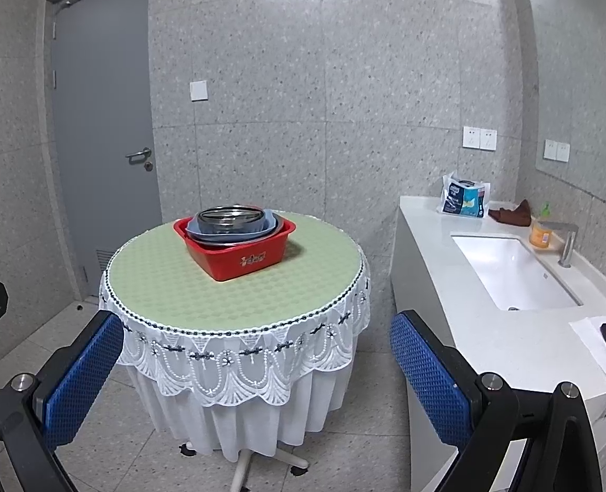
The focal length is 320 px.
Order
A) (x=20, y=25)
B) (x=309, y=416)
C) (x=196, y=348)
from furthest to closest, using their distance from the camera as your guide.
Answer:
(x=20, y=25), (x=309, y=416), (x=196, y=348)

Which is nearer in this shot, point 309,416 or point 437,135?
point 309,416

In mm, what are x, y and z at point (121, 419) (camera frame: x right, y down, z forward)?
(-724, 750, 1064)

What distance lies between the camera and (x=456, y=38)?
104.1 cm

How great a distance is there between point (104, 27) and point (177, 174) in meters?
1.005

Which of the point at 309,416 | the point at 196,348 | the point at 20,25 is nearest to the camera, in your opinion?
the point at 196,348

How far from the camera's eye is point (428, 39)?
1066mm

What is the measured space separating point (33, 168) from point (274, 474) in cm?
204.5

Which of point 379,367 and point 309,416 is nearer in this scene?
point 309,416

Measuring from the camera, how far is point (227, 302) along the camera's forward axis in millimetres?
502

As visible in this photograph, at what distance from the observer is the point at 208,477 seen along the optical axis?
879mm

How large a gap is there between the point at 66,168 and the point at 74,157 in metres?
0.115

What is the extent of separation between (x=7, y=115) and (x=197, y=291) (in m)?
1.783

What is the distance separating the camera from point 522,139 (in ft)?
3.721

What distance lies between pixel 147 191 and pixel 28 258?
3.026 feet

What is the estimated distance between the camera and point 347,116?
1246 mm

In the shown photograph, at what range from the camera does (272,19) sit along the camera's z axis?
3.711 feet

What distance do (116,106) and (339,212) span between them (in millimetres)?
1259

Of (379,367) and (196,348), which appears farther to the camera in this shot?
(379,367)

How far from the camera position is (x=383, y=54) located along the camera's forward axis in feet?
3.697

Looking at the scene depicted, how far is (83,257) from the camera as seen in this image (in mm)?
1737

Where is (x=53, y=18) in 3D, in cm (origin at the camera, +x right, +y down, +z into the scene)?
(-152.6, -145.8, 119.8)

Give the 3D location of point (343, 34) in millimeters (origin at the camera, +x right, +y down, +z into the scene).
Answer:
(199, -854, 1120)
